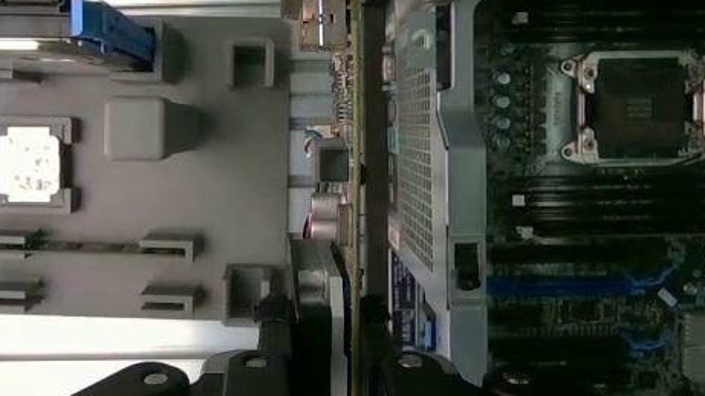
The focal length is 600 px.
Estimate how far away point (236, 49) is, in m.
0.378
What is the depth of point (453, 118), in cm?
25.8
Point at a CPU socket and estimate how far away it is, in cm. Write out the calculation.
Location: (638, 98)
Edge pixels: (575, 108), (701, 108)
Size in pixels = 701 - 575 = 126 px
Actual size ~ 8.2 cm
Depth = focal length * actual size / size in pixels = 600 * 8.2 / 126 = 39.0 cm
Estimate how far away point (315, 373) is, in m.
0.132
